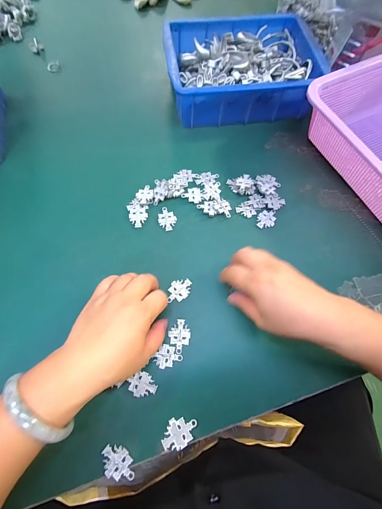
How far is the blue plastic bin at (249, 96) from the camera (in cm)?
42.6
